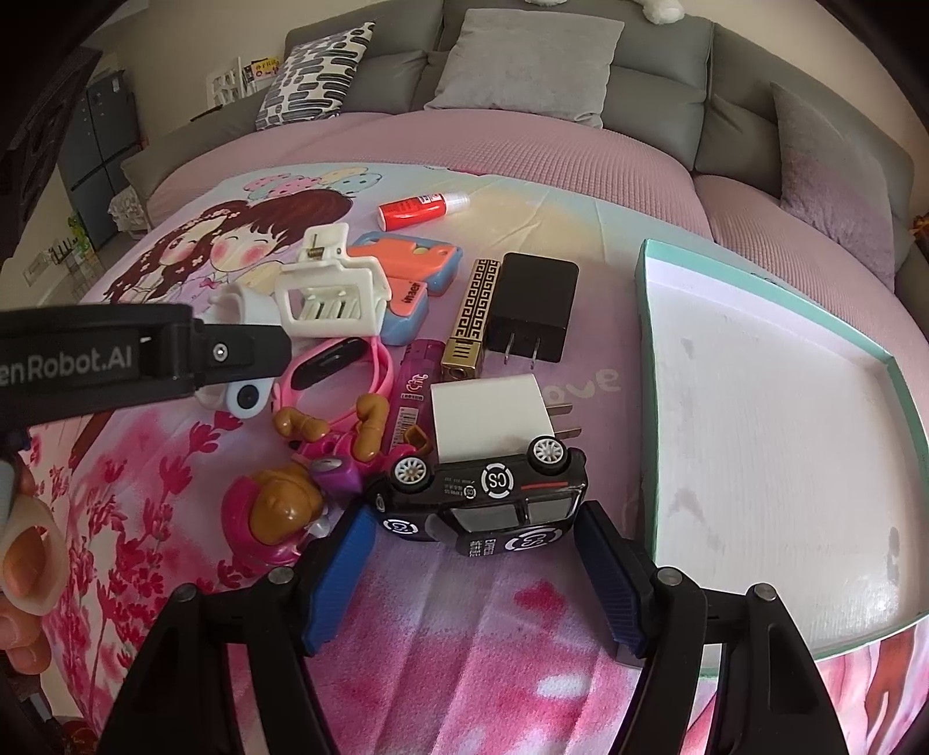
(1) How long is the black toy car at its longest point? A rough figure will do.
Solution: 66 millimetres.
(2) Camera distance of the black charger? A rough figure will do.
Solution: 165 millimetres.
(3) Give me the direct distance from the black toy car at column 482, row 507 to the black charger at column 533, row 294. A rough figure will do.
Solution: 109 millimetres.
